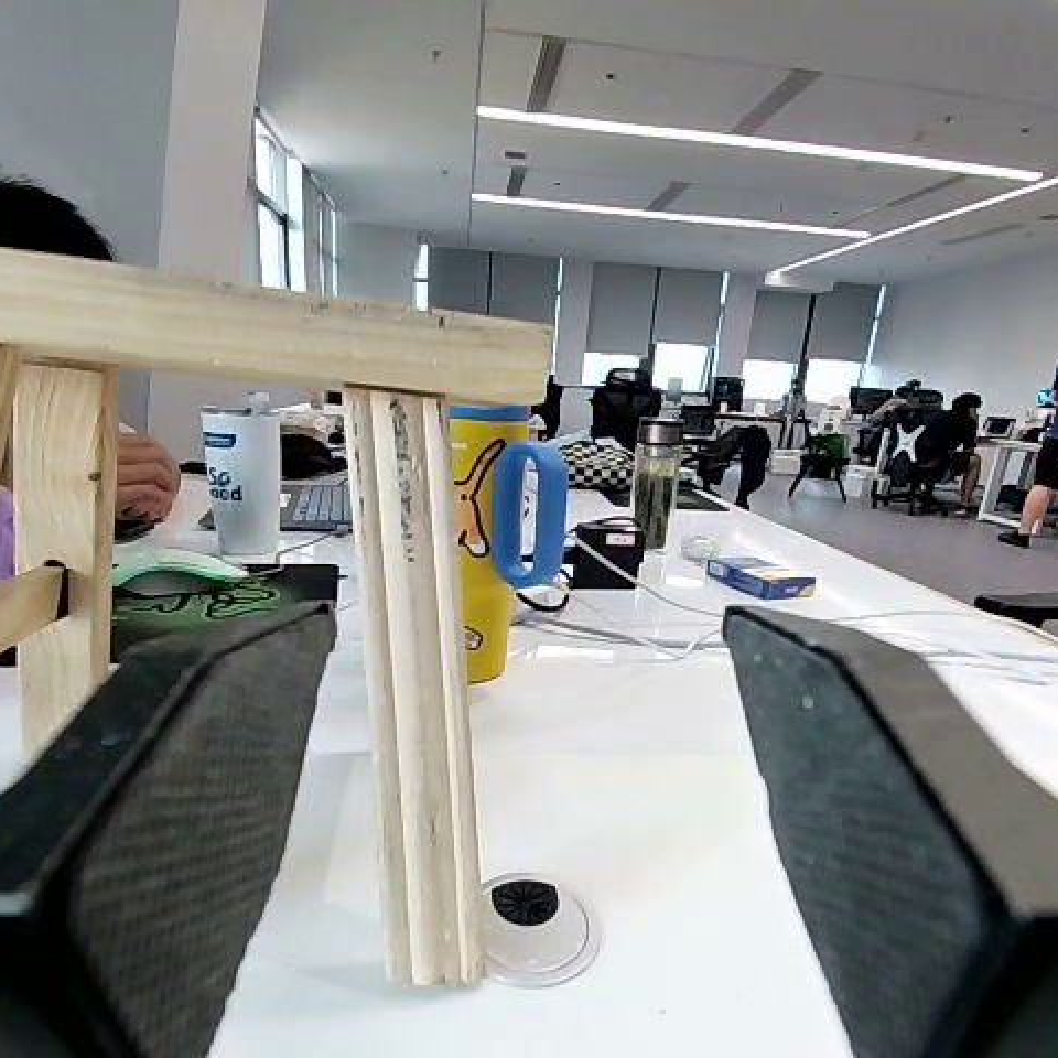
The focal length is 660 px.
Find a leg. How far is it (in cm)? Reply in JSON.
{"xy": [402, 479], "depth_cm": 22.4}
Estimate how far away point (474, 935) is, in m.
0.245
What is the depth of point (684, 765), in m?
0.410
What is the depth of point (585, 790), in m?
0.377
